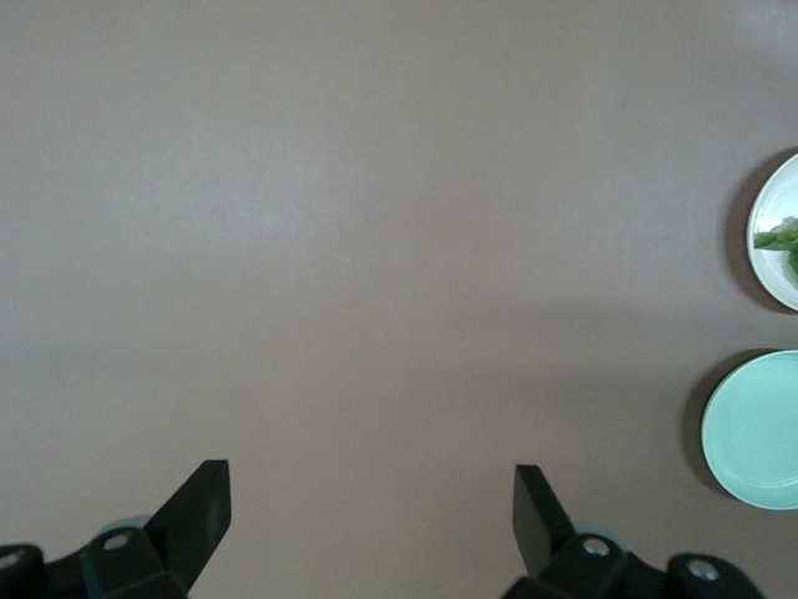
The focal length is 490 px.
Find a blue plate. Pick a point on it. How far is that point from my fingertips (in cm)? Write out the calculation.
Where the fingertips would meet: pixel (372, 487), depth ≈ 16.4 cm
Blue plate: pixel (749, 429), depth ≈ 58.6 cm
Ahead = object depth − fingertip depth = 58.6 − 16.4 = 42.2 cm
Right of the fingertips ≈ 43.6 cm
Down from the fingertips ≈ 9.1 cm
Straight-line distance = √(ahead² + right² + down²) = √(42.2² + 43.6² + 9.1²) = 61.4 cm
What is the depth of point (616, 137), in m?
0.557
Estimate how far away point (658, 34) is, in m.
0.541
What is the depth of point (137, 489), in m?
0.619
